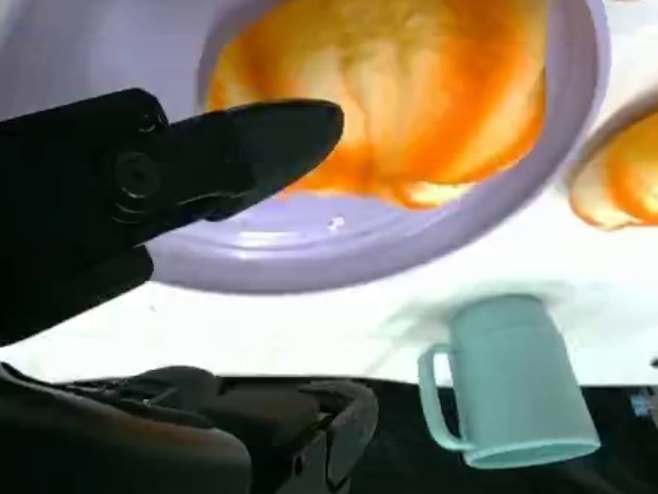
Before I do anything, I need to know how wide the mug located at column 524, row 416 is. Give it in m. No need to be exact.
Probably around 0.09 m.
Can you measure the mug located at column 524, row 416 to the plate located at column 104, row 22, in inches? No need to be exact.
12 in
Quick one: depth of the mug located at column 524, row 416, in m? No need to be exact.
About 0.33 m from the camera.
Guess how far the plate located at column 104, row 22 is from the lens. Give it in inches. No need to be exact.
That's 6 in.
